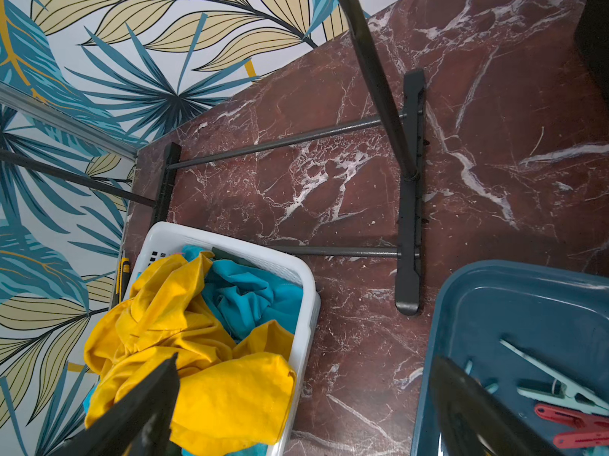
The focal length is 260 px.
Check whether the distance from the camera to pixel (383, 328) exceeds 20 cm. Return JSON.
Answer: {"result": true}
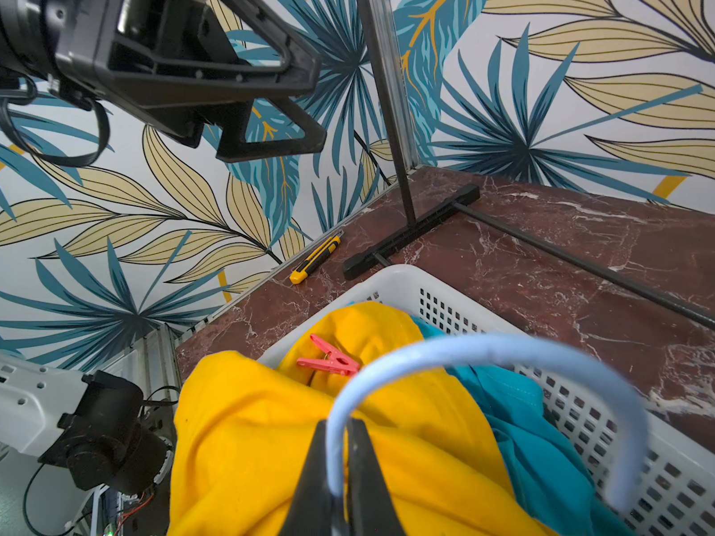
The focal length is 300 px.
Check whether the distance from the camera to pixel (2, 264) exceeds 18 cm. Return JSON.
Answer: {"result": true}
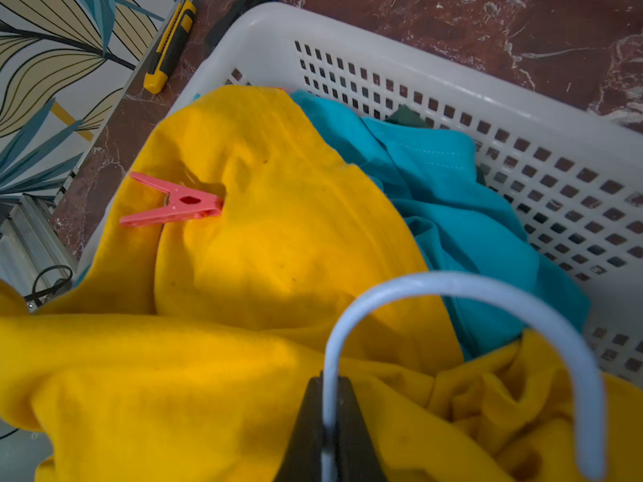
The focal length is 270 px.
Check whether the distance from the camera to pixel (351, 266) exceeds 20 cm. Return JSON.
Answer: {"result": false}
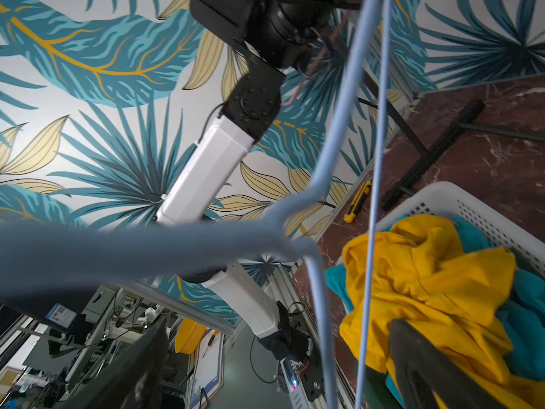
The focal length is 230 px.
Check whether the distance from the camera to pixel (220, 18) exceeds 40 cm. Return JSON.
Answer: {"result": false}
